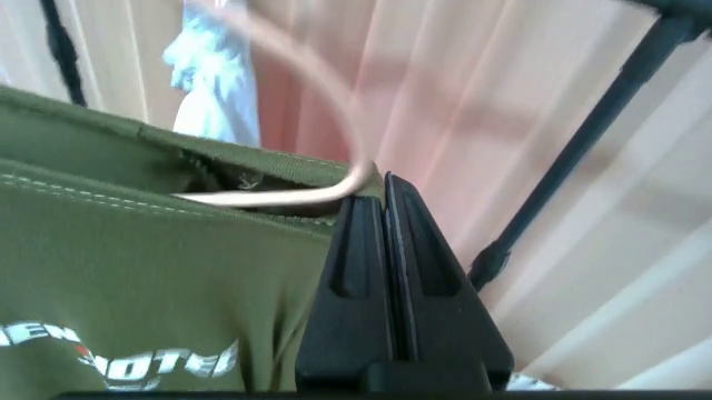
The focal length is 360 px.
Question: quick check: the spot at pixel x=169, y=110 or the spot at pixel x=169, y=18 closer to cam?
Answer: The spot at pixel x=169, y=18

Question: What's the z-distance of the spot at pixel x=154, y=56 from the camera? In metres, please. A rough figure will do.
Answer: 0.75 m

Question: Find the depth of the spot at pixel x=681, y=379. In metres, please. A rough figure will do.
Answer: 0.78 m

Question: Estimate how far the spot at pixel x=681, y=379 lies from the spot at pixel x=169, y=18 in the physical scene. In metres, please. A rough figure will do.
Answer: 1.31 m

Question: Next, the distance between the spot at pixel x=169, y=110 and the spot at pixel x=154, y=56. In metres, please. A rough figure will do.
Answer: 0.14 m

